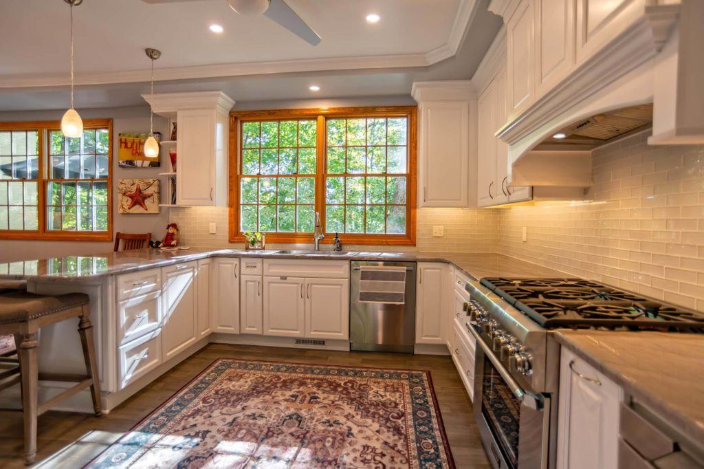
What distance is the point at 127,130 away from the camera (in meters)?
4.04

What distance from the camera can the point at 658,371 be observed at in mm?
744

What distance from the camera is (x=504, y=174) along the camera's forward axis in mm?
2504

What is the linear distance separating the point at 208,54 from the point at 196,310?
91.0 inches

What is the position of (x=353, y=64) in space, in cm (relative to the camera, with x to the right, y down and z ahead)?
(2, -157, 310)

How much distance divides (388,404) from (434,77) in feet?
9.25

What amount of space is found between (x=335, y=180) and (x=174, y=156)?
1844mm

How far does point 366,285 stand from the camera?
312 centimetres

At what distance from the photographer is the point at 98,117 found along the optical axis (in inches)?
161

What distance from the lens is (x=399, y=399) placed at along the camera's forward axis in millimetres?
2326

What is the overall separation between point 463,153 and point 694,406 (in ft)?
9.63

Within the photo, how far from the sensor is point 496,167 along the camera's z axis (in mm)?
2709

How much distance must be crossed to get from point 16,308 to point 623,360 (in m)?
2.44

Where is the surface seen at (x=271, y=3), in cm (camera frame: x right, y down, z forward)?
(-43, -124, 181)

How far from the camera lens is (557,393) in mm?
1044

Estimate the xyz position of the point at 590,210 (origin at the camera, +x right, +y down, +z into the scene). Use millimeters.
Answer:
(1343, -133, 1894)

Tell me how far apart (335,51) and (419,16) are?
82 centimetres

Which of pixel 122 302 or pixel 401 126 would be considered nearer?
pixel 122 302

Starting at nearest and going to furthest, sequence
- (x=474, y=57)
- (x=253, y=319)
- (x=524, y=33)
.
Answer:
(x=524, y=33)
(x=474, y=57)
(x=253, y=319)

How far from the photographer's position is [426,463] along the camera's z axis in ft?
5.60

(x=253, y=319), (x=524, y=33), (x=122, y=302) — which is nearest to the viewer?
(x=524, y=33)

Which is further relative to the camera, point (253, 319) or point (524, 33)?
point (253, 319)

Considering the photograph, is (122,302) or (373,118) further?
(373,118)
